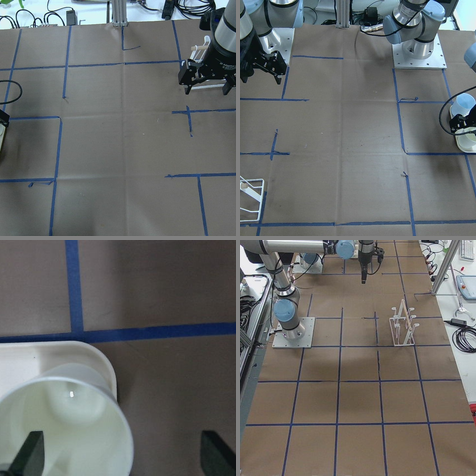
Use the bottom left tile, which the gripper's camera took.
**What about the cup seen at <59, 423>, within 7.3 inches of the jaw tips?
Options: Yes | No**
Yes

